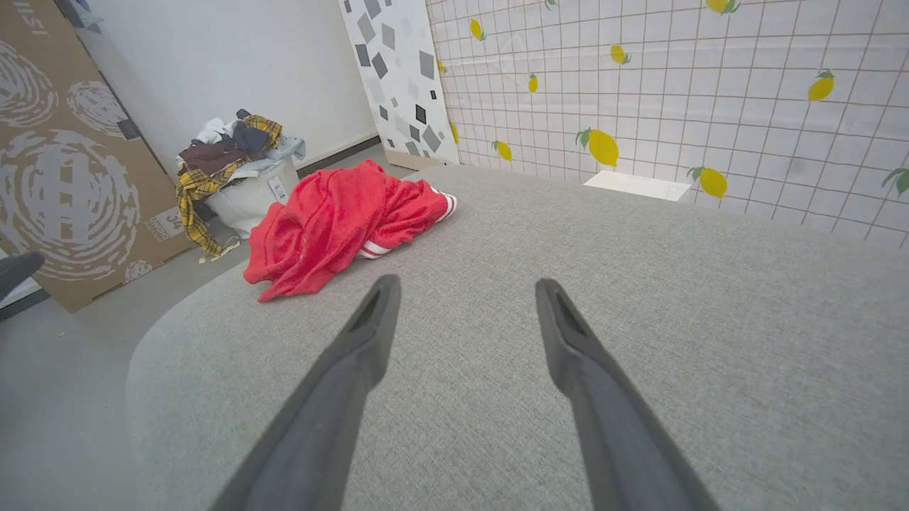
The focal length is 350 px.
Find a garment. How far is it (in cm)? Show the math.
Location: (333, 224)
Opposite edges: (315, 172), (360, 256)
Span in the image = √((360 − 315)² + (256 − 172)²) = 95 px
Actual span ≈ 9.9 cm
Distance from the camera = focal length × actual span / span in the image = 350 × 9.9 / 95 = 36.5 cm
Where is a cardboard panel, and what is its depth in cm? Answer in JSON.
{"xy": [64, 184], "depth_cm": 120.6}
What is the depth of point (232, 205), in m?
1.38
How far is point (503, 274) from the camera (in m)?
0.30
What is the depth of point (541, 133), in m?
1.02
